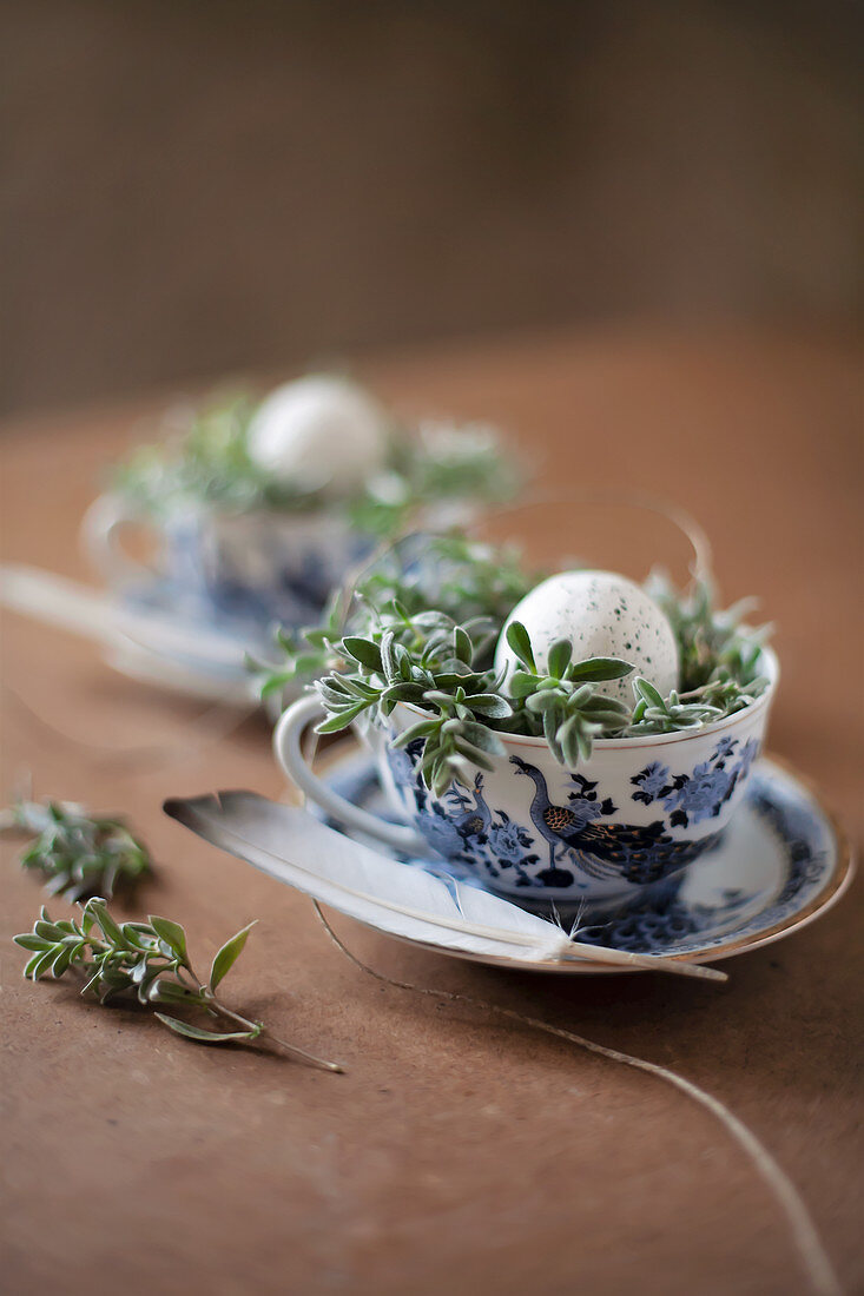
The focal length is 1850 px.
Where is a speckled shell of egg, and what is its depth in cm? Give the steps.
Location: (598, 627)
Edges: (516, 606), (678, 650)
Apparent size = √((678 − 516)² + (650 − 606)²) = 168 px
Physical size ≈ 4.0 cm
Distance = focal length × physical size / apparent size = 1850 × 4.0 / 168 = 44.0 cm
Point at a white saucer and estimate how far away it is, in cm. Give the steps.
Location: (714, 890)
Edges: (310, 807), (843, 885)
Apparent size = √((843 − 310)² + (885 − 807)²) = 539 px
Physical size ≈ 13.2 cm
Distance = focal length × physical size / apparent size = 1850 × 13.2 / 539 = 45.3 cm
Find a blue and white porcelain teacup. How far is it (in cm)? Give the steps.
Location: (558, 804)
Edges: (312, 800), (737, 804)
Apparent size = √((737 − 312)² + (804 − 800)²) = 425 px
Physical size ≈ 9.8 cm
Distance = focal length × physical size / apparent size = 1850 × 9.8 / 425 = 42.7 cm
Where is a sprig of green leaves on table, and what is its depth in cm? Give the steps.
Location: (150, 972)
Edges: (35, 923), (342, 1068)
Apparent size = √((342 − 35)² + (1068 − 923)²) = 340 px
Physical size ≈ 7.8 cm
Distance = focal length × physical size / apparent size = 1850 × 7.8 / 340 = 42.4 cm
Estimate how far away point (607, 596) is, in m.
0.44
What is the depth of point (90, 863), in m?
0.47
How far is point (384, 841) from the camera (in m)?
0.47
